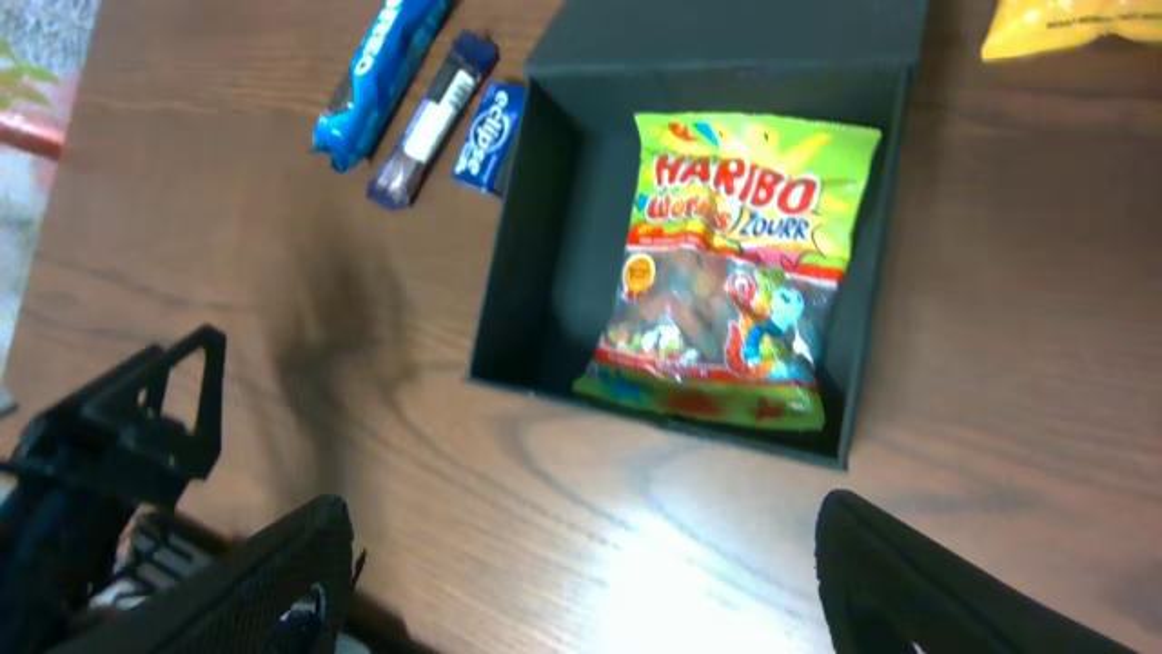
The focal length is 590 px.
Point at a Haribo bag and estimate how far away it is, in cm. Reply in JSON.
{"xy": [752, 180], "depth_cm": 33.1}
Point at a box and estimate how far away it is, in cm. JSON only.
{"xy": [812, 60], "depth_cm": 27.1}
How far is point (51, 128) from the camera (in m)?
0.734
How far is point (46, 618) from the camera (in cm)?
29.2
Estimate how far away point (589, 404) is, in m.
0.305
